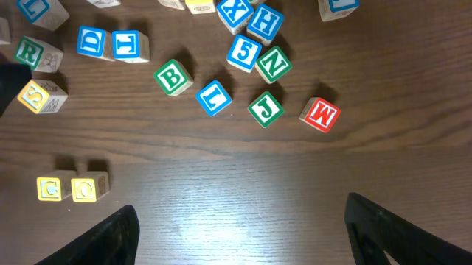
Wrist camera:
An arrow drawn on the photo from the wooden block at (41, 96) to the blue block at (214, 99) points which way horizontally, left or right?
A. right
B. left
A. right
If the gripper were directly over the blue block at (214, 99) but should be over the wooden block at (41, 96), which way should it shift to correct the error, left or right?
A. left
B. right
A. left
